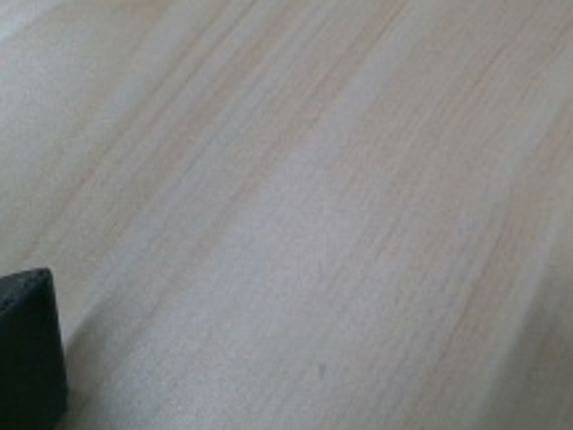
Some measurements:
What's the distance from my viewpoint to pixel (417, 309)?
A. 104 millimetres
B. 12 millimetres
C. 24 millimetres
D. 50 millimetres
A.
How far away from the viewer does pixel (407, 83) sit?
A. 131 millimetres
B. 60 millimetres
A.
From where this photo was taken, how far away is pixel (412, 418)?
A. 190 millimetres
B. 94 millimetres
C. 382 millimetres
B.
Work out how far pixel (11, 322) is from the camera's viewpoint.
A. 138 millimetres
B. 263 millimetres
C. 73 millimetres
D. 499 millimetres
C.
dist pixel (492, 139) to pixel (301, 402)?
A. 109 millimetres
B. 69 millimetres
B.
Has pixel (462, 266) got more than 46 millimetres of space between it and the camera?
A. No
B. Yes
B.
